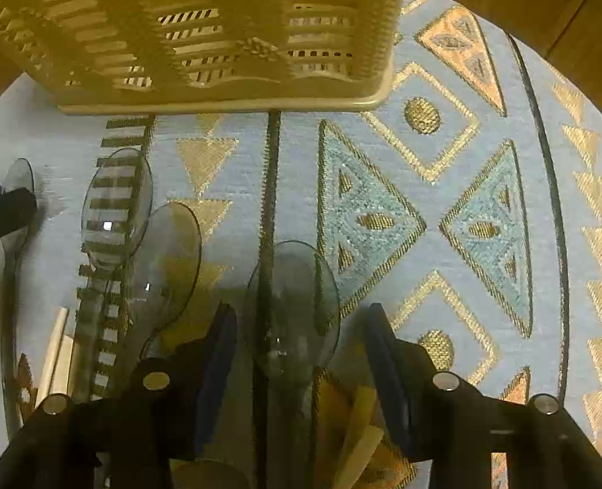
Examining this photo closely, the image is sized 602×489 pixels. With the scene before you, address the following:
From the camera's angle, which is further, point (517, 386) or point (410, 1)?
point (410, 1)

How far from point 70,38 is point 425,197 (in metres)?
0.160

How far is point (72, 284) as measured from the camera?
0.137m

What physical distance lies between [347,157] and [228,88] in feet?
0.195

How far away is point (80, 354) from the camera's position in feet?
0.423

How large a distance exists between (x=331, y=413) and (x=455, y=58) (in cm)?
16.8

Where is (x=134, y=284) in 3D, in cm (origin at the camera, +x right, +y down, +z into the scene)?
(-7.0, 1.7, 13.5)

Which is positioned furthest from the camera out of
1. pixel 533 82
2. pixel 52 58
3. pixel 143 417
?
pixel 533 82

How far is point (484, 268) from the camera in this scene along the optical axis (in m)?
0.125

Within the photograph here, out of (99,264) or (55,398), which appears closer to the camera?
(55,398)

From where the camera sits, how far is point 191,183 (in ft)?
0.469

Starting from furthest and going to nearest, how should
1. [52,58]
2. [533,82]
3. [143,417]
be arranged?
1. [533,82]
2. [52,58]
3. [143,417]

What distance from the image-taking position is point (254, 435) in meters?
0.116

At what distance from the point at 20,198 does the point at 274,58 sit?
0.137m

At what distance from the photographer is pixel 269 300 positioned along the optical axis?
0.129 m

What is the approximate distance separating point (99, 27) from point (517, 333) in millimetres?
202

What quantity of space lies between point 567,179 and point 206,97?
6.83 inches

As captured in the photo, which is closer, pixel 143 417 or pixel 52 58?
pixel 143 417

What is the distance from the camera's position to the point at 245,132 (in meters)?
0.146

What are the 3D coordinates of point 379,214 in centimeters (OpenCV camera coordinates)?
(3.0, -1.1, 13.2)

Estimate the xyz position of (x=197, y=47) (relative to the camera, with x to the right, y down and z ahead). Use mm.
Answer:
(-40, -75, 115)

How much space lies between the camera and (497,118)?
137 millimetres

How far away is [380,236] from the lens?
0.131 m
